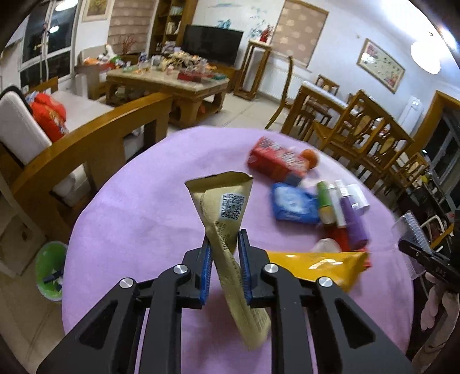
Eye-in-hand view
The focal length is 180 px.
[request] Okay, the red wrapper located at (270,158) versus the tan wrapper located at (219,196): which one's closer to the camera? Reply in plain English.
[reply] Between the red wrapper located at (270,158) and the tan wrapper located at (219,196), the one closer to the camera is the tan wrapper.
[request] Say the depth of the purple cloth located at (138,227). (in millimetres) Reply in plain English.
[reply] In camera coordinates, the purple cloth located at (138,227) has a depth of 165 mm.
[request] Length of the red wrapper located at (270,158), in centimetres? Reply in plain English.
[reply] Lengthwise, the red wrapper located at (270,158) comes in at around 8.7 cm.
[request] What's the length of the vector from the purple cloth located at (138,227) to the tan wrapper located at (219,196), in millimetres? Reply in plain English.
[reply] The tan wrapper located at (219,196) lies at a distance from the purple cloth located at (138,227) of about 106 mm.
